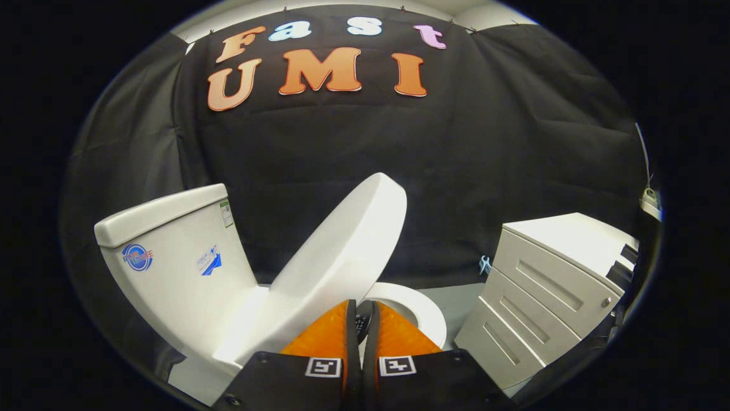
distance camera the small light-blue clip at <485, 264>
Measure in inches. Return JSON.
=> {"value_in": 46.6}
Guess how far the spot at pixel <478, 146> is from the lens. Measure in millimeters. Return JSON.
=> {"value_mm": 980}
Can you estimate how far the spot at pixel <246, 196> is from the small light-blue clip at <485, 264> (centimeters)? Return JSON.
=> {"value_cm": 153.4}
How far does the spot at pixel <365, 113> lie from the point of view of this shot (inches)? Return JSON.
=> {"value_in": 34.4}
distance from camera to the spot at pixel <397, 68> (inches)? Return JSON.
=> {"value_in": 32.5}
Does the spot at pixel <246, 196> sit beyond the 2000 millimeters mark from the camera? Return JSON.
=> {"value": false}
